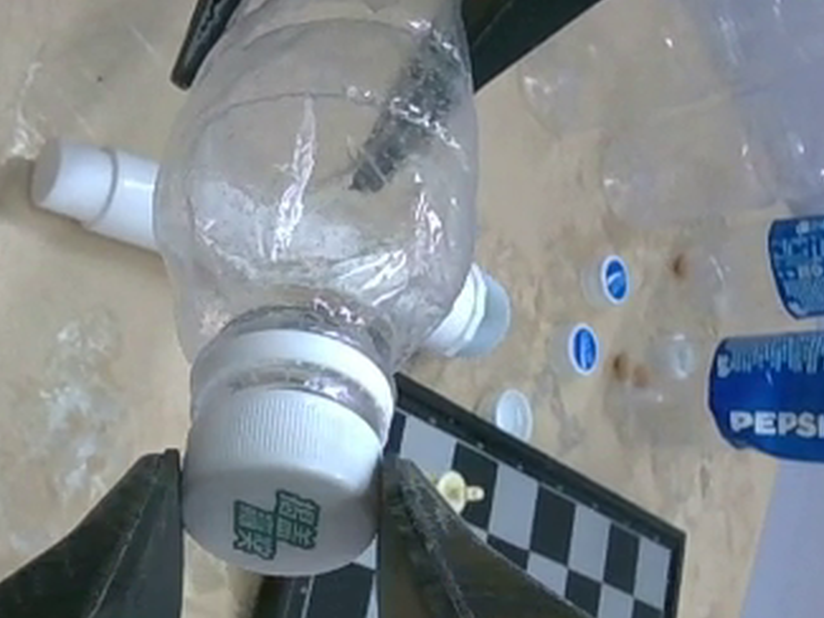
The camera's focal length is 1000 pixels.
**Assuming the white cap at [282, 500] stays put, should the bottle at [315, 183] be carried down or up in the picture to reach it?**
down

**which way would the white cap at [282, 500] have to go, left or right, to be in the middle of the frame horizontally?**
right

